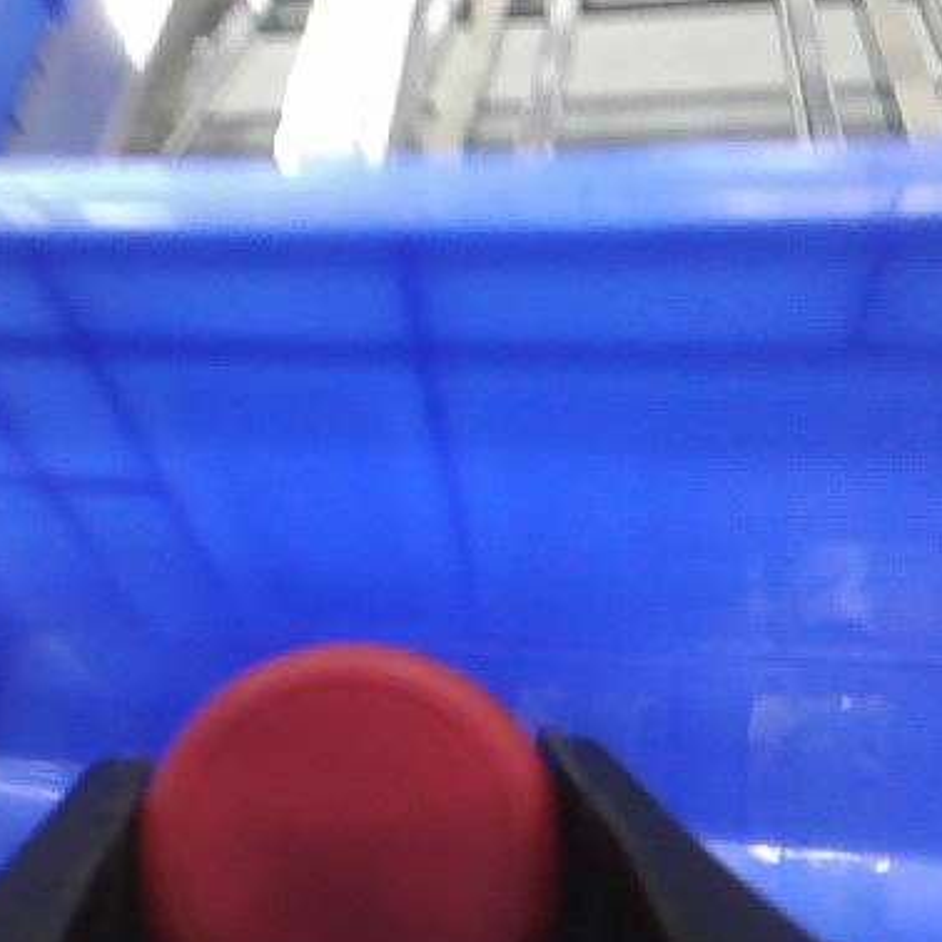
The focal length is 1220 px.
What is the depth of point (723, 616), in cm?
26.6
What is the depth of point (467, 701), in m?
0.101
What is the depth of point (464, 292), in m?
0.190
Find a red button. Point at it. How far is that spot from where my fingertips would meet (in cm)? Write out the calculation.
Where the fingertips would meet: pixel (345, 839), depth ~ 11.7 cm
Red button: pixel (355, 858), depth ~ 9.4 cm
Ahead = object depth - fingertip depth = 9.4 - 11.7 = -2.3 cm
Right of the fingertips ~ 0.1 cm
Down from the fingertips ~ -0.5 cm
Total distance = sqrt(ahead**2 + right**2 + down**2) = sqrt((-2.3)**2 + 0.1**2 + (-0.5)**2) = 2.4 cm
